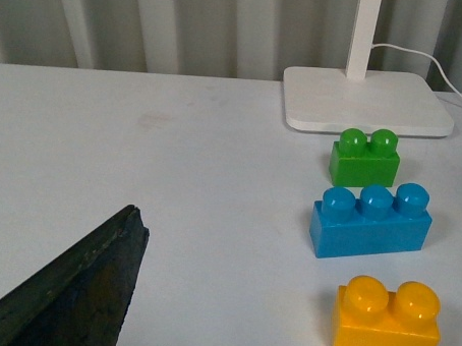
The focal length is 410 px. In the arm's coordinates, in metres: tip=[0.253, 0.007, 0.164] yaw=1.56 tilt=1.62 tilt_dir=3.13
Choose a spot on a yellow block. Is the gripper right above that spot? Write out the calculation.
Yellow block: pixel (384, 327)
Spot straight below the gripper: below the image
Gap right in the image ≈ 0.068 m
Gap up in the image ≈ 0.094 m
Image right, in the arm's axes = (cos(yaw), sin(yaw)) = (cos(1.56), sin(1.56)) = (0.011, 1.000)
Image up, in the arm's axes = (-sin(yaw), cos(yaw)) = (-1.000, 0.011)
Move = gap right · image right + gap up · image up = 0.068 · (0.011, 1.000) + 0.094 · (-1.000, 0.011) = (-0.093, 0.069) m
Target = tip + move = (0.253, 0.007) + (-0.093, 0.069) = (0.160, 0.076) m
Distance to move = √((-0.093)² + 0.069²) = 0.116 m
Lined up (within 0.02 m)? 0.116 ≥ 0.02, so no
